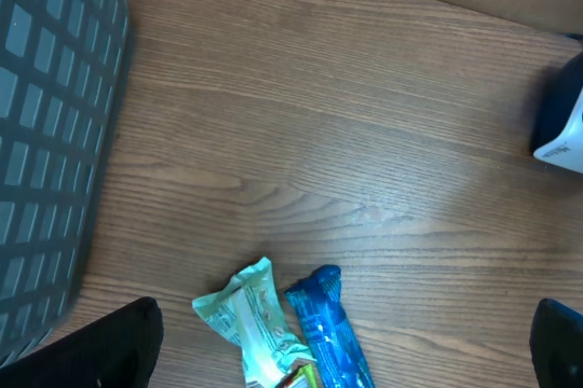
You're trying to reach the blue snack packet at (312, 295). Move left or right?
Answer: Left
hmm, the green packet at (240, 310)... left of my hand or right?
Answer: Left
After going 0.08 m forward, am I still short of the green packet at (240, 310)? Write 1 for yes and 0 for no.
Answer: 1
